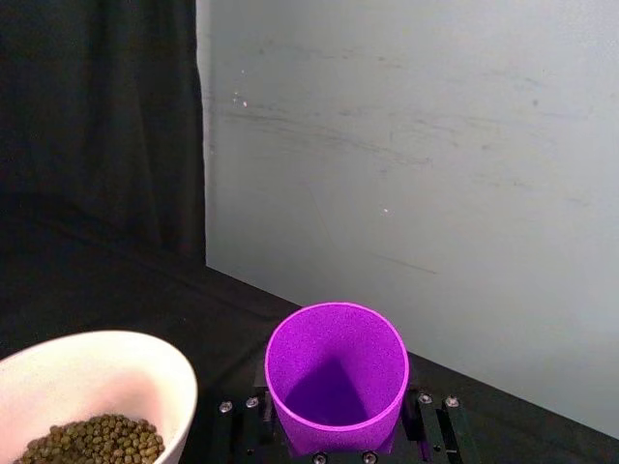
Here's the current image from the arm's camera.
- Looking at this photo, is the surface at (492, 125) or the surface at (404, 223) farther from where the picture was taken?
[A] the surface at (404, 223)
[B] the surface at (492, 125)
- A
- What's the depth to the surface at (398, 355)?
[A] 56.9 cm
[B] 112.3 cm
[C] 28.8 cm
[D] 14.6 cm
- D
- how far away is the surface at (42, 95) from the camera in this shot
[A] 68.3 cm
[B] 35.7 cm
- A
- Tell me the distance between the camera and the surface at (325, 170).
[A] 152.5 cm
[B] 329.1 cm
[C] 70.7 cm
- C
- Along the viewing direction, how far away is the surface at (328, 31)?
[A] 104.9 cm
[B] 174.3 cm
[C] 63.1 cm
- C
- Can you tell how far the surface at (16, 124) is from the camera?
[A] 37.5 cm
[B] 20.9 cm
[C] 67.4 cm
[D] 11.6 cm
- C
